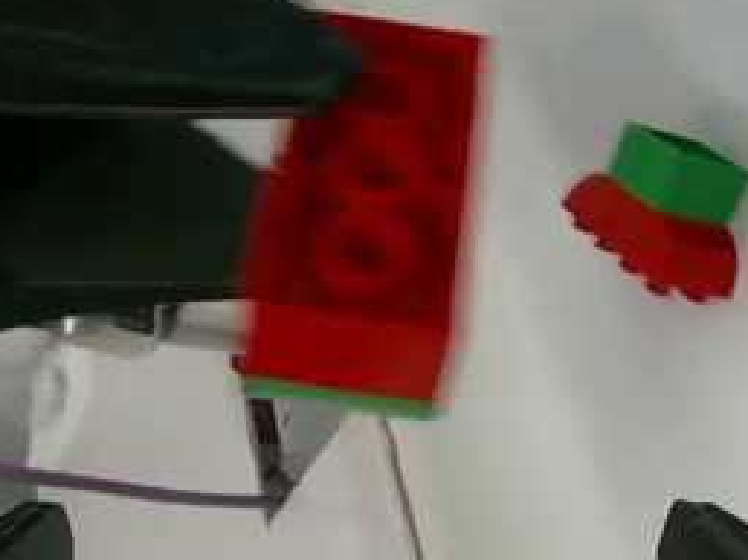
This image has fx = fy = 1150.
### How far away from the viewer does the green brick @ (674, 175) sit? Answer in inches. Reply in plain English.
From the lens, the green brick @ (674, 175) is about 14.1 inches away.

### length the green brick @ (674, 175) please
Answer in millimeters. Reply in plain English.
Along its longest axis, the green brick @ (674, 175) measures 43 millimeters.

